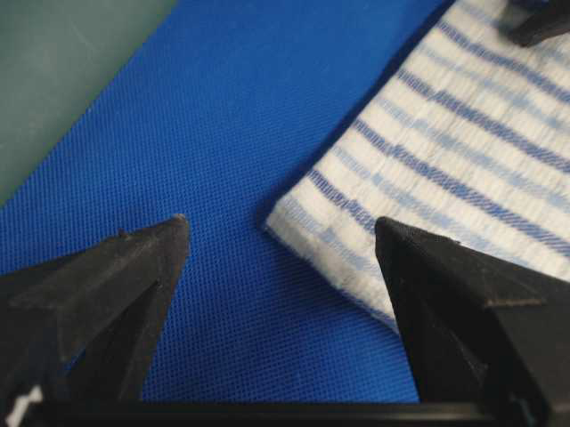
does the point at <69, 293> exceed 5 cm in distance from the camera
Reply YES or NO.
YES
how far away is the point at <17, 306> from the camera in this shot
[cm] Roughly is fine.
9 cm
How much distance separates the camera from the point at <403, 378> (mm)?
164 mm
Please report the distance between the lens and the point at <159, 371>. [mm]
170 mm
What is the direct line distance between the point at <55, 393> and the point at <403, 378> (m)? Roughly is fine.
0.11 m
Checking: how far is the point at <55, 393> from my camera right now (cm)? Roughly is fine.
9 cm
